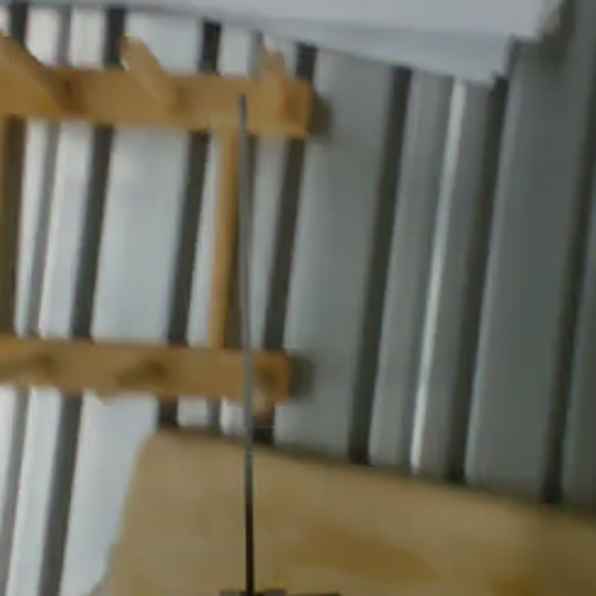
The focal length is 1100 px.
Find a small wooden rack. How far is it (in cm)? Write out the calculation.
Pixel: (3, 86)
Opposite edges: (61, 388), (79, 70)
Size in pixels = √((79 - 61)² + (388 - 70)²) = 319 px
Actual size ≈ 11.5 cm
Distance from the camera = focal length × actual size / size in pixels = 1100 × 11.5 / 319 = 39.7 cm
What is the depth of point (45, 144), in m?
0.409
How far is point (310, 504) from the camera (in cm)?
37.6
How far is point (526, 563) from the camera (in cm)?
35.6
